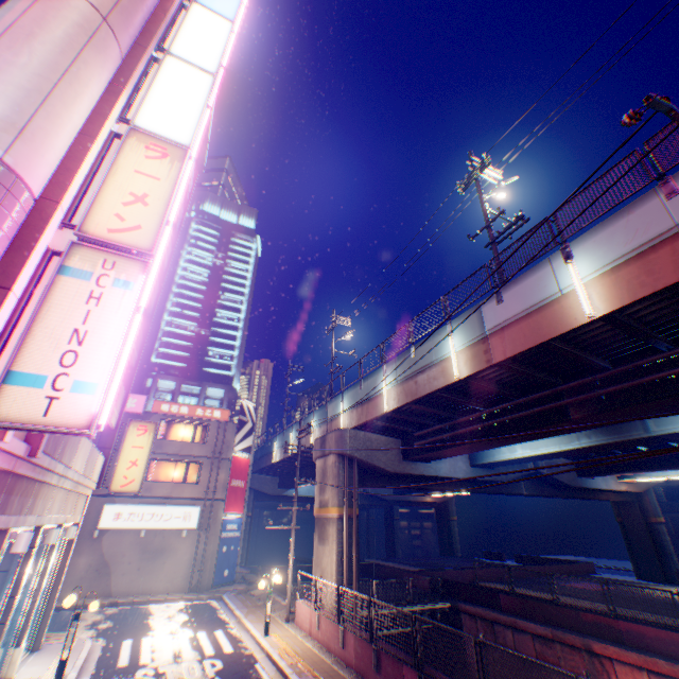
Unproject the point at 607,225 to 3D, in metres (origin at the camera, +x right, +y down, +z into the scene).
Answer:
(7.23, -3.08, 9.16)

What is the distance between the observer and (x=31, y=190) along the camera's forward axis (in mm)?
5348

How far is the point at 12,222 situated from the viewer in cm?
502

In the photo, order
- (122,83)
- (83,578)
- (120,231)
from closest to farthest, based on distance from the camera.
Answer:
(120,231) → (122,83) → (83,578)

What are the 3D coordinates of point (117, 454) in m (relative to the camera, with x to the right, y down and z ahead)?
(-16.06, 8.32, 24.53)

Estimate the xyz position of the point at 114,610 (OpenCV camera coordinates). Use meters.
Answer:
(-12.62, 15.17, 19.00)

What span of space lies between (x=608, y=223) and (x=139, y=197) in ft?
38.3

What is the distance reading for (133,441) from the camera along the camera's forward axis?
54.6 feet

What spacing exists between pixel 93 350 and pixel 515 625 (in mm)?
22419

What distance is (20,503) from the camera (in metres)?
7.88

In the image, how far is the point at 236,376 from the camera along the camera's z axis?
59344mm

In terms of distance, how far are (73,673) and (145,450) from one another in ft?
25.9

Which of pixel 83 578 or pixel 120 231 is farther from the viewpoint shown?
pixel 83 578

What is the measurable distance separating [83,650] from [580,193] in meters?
23.2

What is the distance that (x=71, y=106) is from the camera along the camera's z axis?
606 cm

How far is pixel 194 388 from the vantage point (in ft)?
182

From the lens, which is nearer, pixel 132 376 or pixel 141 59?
pixel 141 59

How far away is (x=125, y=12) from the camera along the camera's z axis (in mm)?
7527

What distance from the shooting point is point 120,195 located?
280 inches

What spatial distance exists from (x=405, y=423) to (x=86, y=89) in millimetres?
18490

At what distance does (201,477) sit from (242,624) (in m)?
11.6

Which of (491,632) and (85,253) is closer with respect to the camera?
(85,253)

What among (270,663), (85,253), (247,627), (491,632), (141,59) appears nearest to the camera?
(85,253)
